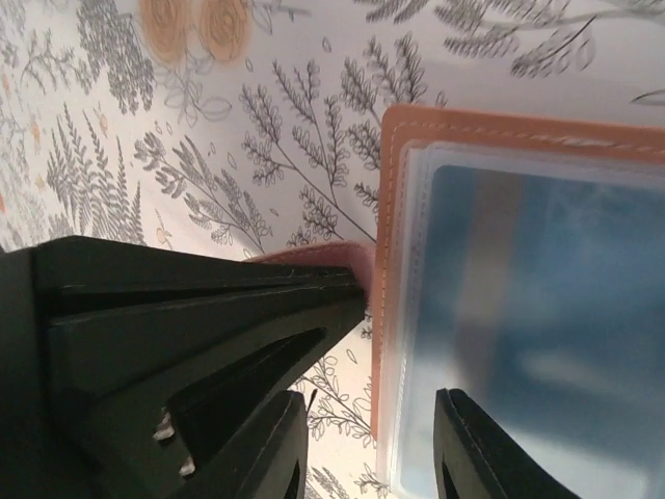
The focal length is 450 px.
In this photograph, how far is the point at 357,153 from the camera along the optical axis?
0.131 m

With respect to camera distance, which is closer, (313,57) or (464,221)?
(464,221)

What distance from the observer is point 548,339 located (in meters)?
0.099

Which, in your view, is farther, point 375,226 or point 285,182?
point 285,182

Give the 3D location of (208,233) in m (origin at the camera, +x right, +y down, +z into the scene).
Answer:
(-0.054, -0.007, 0.202)

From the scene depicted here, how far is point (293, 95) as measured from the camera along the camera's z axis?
14.3 centimetres

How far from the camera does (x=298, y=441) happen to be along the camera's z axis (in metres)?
0.087

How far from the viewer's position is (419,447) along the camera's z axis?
0.138m

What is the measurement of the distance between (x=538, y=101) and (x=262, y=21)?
9.5 centimetres

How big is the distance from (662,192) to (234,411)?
11.7 centimetres

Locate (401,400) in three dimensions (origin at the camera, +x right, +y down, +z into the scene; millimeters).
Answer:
(22, 47, 137)

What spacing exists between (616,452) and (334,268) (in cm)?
8.5

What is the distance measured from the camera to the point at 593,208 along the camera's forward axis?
8.6 centimetres

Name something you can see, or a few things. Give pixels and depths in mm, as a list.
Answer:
- blue card (590, 313): 92 mm

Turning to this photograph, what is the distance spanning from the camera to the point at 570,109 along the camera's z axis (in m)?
0.088

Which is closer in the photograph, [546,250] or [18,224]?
[546,250]

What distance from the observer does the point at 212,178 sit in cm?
18.8

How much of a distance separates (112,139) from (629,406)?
10.16 inches
